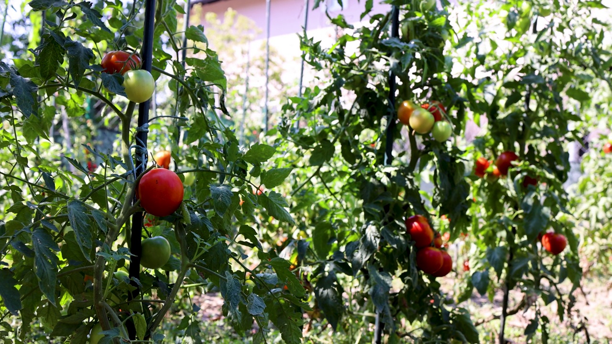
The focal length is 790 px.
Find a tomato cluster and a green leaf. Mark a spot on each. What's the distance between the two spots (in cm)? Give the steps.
Tomato cluster: at (425, 249), depth ≈ 193.0 cm
Green leaf: at (45, 262), depth ≈ 119.2 cm
Offset in the image plane ≈ 68.6 cm
Depth offset = 193.0 − 119.2 = 73.8 cm
Distance = √(offset in the image plane² + depth offset²) = √(68.6² + 73.8²) = 100.8 cm
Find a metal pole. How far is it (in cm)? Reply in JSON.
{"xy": [388, 138], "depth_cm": 199.7}
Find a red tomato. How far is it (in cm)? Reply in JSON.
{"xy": [160, 192], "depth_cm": 130.1}
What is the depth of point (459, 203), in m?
2.018
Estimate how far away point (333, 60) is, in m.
1.890
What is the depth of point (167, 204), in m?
1.310
